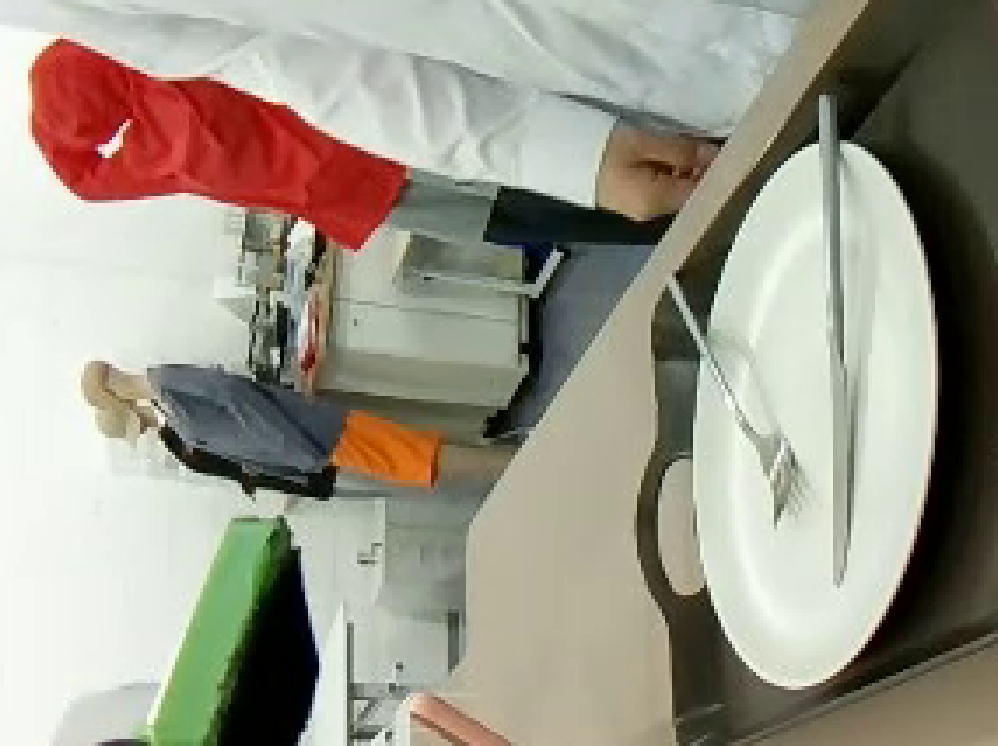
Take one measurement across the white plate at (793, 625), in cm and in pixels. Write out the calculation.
Physical size ≈ 25.4 cm
Edges: (815, 148), (815, 684)
Size in pixels = 684 - 148 = 536 px
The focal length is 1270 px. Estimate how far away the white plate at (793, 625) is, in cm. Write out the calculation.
Depth = focal length · physical size / size in pixels = 1270 · 25.4 / 536 = 60.2 cm
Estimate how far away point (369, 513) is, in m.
5.271
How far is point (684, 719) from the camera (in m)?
0.695
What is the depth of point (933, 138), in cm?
54.7
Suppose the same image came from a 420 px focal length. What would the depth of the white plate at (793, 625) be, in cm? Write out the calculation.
Depth = focal length · physical size / size in pixels = 420 · 25.4 / 536 = 19.9 cm
